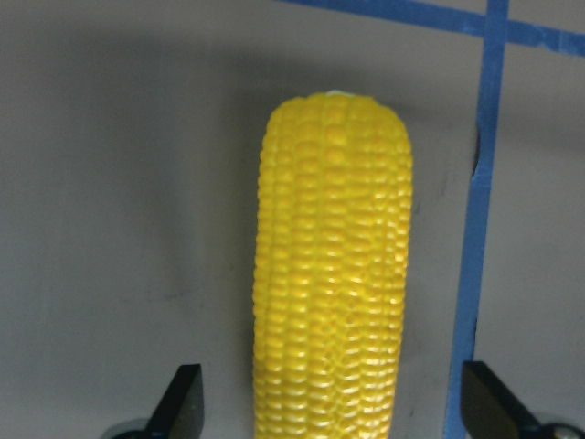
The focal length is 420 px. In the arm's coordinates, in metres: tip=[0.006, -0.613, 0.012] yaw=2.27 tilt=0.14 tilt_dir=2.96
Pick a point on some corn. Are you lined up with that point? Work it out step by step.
Corn: at (335, 189)
Where the gripper would land: (327, 372)
Error right in the picture ≈ -0.004 m
Error up in the picture ≈ 0.067 m
Picture right, in the arm's axes = (cos(yaw), sin(yaw)) = (cos(2.27), sin(2.27)) = (-0.644, 0.765)
Picture up, in the arm's axes = (-sin(yaw), cos(yaw)) = (-0.765, -0.644)
Move = error right · picture right + error up · picture up = -0.004 · (-0.644, 0.765) + 0.067 · (-0.765, -0.644) = (-0.049, -0.046) m
Goal = tip + move = (0.006, -0.613) + (-0.049, -0.046) = (-0.043, -0.659) m
Distance to move = √((-0.049)² + (-0.046)²) = 0.067 m
Lined up (within 0.02 m)? 0.067 ≥ 0.02, so no
